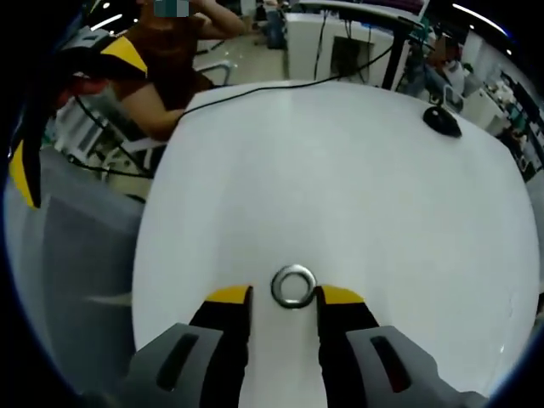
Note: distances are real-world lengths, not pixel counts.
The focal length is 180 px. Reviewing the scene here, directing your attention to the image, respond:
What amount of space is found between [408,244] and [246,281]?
0.151m

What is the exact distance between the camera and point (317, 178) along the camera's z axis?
0.171 meters

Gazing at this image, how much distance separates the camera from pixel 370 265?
0.434 feet

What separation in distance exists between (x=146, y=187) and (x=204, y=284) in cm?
126.8

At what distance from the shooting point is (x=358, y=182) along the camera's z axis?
0.167 metres

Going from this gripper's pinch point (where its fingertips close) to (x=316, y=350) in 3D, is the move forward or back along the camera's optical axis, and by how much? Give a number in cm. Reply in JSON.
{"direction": "back", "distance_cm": 1.9}

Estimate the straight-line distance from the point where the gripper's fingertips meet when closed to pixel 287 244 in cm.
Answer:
3.8

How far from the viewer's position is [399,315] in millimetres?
109

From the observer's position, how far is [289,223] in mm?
154

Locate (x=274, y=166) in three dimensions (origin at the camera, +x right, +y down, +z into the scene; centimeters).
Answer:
(-0.3, -4.2, 18.1)

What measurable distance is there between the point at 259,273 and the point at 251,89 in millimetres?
281

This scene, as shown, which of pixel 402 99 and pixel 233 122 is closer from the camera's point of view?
pixel 233 122

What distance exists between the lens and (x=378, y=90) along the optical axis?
9.94 inches

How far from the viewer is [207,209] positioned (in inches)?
6.48

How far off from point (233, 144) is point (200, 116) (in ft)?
0.335

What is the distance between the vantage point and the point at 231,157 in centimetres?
19.0

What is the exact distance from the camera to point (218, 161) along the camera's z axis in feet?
0.621

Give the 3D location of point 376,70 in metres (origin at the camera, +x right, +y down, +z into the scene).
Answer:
(0.972, -1.358, 1.201)

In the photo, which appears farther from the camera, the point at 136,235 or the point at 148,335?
the point at 136,235

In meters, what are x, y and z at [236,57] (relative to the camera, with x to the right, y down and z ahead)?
(-0.720, -2.618, 2.265)

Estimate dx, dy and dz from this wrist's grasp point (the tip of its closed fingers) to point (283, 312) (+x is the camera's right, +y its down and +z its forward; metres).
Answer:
(0.000, 0.019, -0.003)

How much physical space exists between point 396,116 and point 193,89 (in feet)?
2.037

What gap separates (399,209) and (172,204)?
0.773ft

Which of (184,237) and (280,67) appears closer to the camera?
(184,237)

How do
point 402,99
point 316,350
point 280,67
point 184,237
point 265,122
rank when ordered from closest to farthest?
point 316,350 → point 184,237 → point 265,122 → point 402,99 → point 280,67

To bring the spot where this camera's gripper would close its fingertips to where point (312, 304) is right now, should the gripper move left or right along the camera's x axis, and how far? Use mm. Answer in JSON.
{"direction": "right", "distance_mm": 22}

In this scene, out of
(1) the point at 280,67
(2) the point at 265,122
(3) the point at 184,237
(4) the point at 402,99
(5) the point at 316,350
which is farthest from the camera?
(1) the point at 280,67
